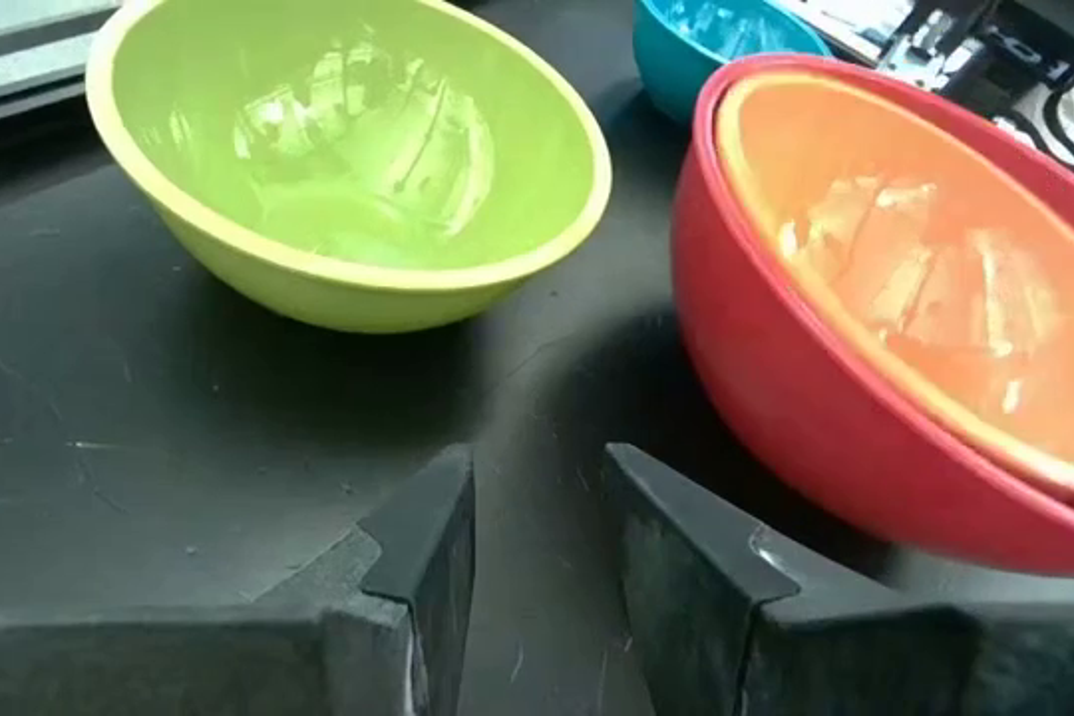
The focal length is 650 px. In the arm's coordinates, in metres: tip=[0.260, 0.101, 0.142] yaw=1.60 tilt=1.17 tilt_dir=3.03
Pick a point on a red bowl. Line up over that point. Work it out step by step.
Red bowl: pixel (820, 416)
Where the gripper would land: (390, 703)
Offset right in the image ≈ 0.117 m
Offset up in the image ≈ 0.074 m
Image right, in the arm's axes = (cos(yaw), sin(yaw)) = (cos(1.60), sin(1.60)) = (-0.029, 1.000)
Image up, in the arm's axes = (-sin(yaw), cos(yaw)) = (-1.000, -0.029)
Move = offset right * image right + offset up * image up = 0.117 * (-0.029, 1.000) + 0.074 * (-1.000, -0.029) = (-0.077, 0.115) m
Goal = tip + move = (0.260, 0.101) + (-0.077, 0.115) = (0.183, 0.216) m
Distance to move = sqrt((-0.077)^2 + 0.115^2) = 0.138 m
Lined up before moving (within 0.02 m)? 0.138 >= 0.02, so no
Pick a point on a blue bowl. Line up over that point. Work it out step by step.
Blue bowl: pixel (679, 58)
Where the gripper would land: (390, 703)
Offset right in the image ≈ 0.136 m
Offset up in the image ≈ 0.383 m
Image right, in the arm's axes = (cos(yaw), sin(yaw)) = (cos(1.60), sin(1.60)) = (-0.029, 1.000)
Image up, in the arm's axes = (-sin(yaw), cos(yaw)) = (-1.000, -0.029)
Move = offset right * image right + offset up * image up = 0.136 * (-0.029, 1.000) + 0.383 * (-1.000, -0.029) = (-0.387, 0.125) m
Goal = tip + move = (0.260, 0.101) + (-0.387, 0.125) = (-0.127, 0.226) m
Distance to move = sqrt((-0.387)^2 + 0.125^2) = 0.407 m
Lined up before moving (within 0.02 m)? 0.407 >= 0.02, so no
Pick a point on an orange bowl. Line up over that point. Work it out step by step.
Orange bowl: pixel (939, 267)
Where the gripper would land: (390, 703)
Offset right in the image ≈ 0.234 m
Offset up in the image ≈ 0.192 m
Image right, in the arm's axes = (cos(yaw), sin(yaw)) = (cos(1.60), sin(1.60)) = (-0.029, 1.000)
Image up, in the arm's axes = (-sin(yaw), cos(yaw)) = (-1.000, -0.029)
Move = offset right * image right + offset up * image up = 0.234 * (-0.029, 1.000) + 0.192 * (-1.000, -0.029) = (-0.199, 0.228) m
Goal = tip + move = (0.260, 0.101) + (-0.199, 0.228) = (0.061, 0.329) m
Distance to move = sqrt((-0.199)^2 + 0.228^2) = 0.303 m
Lined up before moving (within 0.02 m)? 0.303 >= 0.02, so no
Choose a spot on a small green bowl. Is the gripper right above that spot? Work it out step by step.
Small green bowl: pixel (360, 150)
Where the gripper would land: (390, 703)
Offset right in the image ≈ -0.048 m
Offset up in the image ≈ 0.236 m
Image right, in the arm's axes = (cos(yaw), sin(yaw)) = (cos(1.60), sin(1.60)) = (-0.029, 1.000)
Image up, in the arm's axes = (-sin(yaw), cos(yaw)) = (-1.000, -0.029)
Move = offset right * image right + offset up * image up = -0.048 * (-0.029, 1.000) + 0.236 * (-1.000, -0.029) = (-0.235, -0.055) m
Goal = tip + move = (0.260, 0.101) + (-0.235, -0.055) = (0.025, 0.046) m
Distance to move = sqrt((-0.235)^2 + (-0.055)^2) = 0.241 m
Lined up (within 0.02 m)? 0.241 >= 0.02, so no
